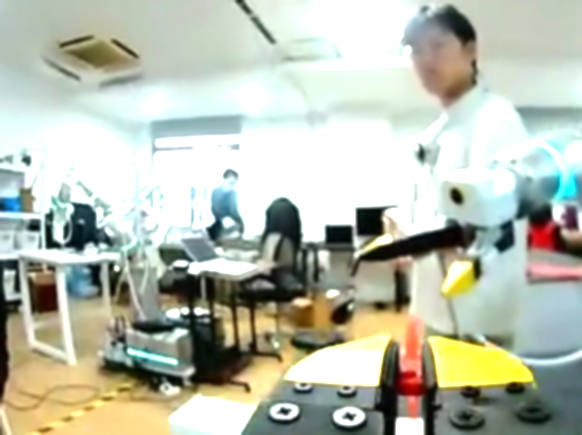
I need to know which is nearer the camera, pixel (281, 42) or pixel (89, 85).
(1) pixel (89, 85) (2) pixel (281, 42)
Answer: 2
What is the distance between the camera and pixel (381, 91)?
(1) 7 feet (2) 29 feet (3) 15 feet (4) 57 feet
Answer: 3
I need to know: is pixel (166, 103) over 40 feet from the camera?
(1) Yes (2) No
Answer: 2
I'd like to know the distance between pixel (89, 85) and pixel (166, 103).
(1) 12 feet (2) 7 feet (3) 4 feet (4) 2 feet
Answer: 3
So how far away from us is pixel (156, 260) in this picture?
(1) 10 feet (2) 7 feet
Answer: 1
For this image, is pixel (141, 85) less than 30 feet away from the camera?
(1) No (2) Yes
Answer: 2
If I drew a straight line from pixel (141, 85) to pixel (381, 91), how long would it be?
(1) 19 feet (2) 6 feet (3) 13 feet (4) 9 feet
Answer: 4
